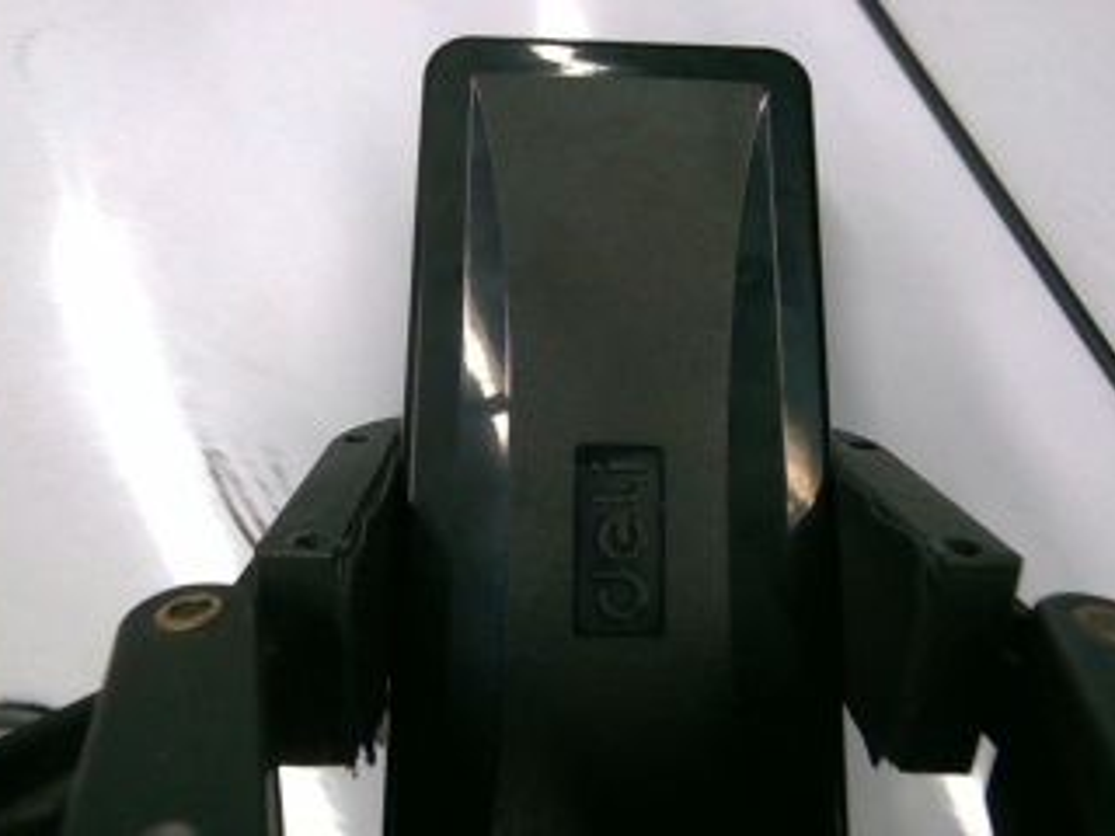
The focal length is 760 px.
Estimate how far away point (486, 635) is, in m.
0.07
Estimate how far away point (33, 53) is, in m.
0.13
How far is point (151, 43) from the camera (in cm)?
12.7
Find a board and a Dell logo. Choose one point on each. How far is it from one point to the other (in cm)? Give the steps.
Board: at (134, 315), depth ≈ 11.8 cm
Dell logo: at (618, 538), depth ≈ 7.6 cm
Offset in the image plane ≈ 7.5 cm
Depth offset = 11.8 - 7.6 = 4.2 cm
Total distance = sqrt(offset in the image plane^2 + depth offset^2) = sqrt(7.5^2 + 4.2^2) = 8.6 cm
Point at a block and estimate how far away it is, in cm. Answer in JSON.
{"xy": [621, 315], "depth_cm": 8.0}
